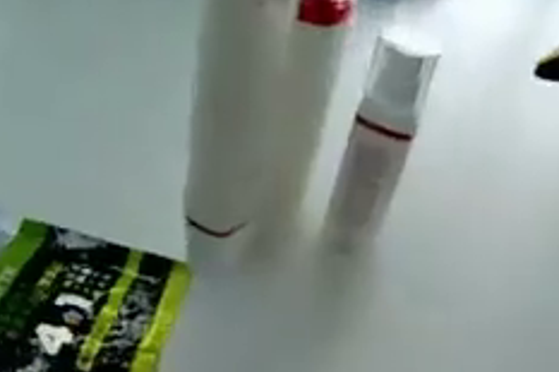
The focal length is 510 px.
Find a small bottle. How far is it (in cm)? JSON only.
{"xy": [401, 75], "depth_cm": 20.9}
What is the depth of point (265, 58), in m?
0.176
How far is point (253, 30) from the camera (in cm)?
16.4
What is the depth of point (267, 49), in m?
0.175
